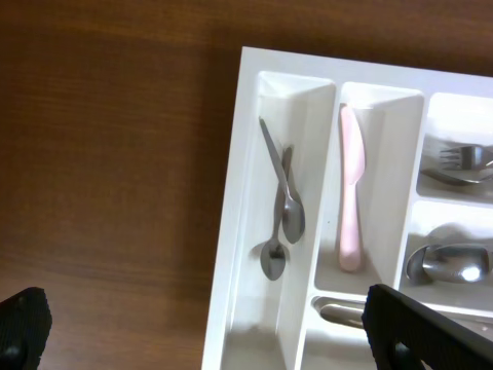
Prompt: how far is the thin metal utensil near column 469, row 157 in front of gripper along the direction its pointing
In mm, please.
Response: 250 millimeters

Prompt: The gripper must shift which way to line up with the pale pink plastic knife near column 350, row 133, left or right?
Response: right

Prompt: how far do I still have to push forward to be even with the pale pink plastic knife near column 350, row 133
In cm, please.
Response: 26.8 centimeters

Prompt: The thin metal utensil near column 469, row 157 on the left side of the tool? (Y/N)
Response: N

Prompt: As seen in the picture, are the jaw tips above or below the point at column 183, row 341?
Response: above

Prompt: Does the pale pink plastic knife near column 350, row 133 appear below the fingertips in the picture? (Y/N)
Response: N

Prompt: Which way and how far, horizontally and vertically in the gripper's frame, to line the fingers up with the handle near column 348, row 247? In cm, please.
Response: right 15.0 centimeters, down 14.4 centimeters

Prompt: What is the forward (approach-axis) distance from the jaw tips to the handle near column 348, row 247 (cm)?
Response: 22.2 centimeters

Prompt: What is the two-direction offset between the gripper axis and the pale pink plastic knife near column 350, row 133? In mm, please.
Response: right 149 millimeters, down 32 millimeters

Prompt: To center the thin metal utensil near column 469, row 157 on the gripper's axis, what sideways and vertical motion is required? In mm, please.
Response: right 271 millimeters, down 52 millimeters

